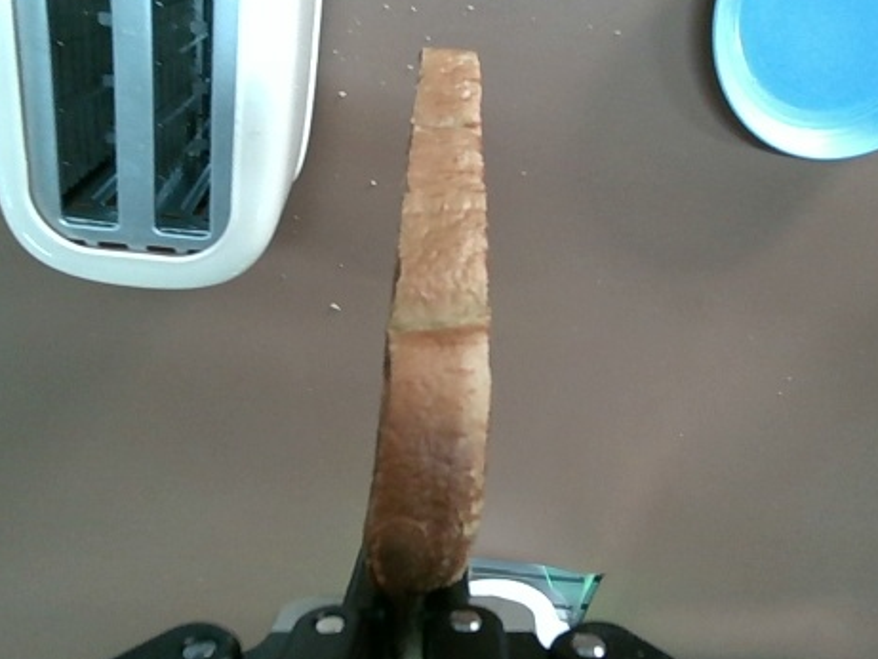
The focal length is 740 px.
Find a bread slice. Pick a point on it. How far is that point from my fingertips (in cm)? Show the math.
Where the fingertips would meet: pixel (415, 563), depth ~ 16.4 cm
Bread slice: pixel (427, 486), depth ~ 11.7 cm
Ahead = object depth - fingertip depth = 11.7 - 16.4 = -4.7 cm
Right of the fingertips ~ 0.5 cm
Down from the fingertips ~ -3.0 cm
Distance = sqrt(ahead**2 + right**2 + down**2) = sqrt((-4.7)**2 + 0.5**2 + (-3.0)**2) = 5.6 cm
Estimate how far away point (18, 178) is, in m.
0.324
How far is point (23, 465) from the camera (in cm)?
58.6
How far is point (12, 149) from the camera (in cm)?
31.9
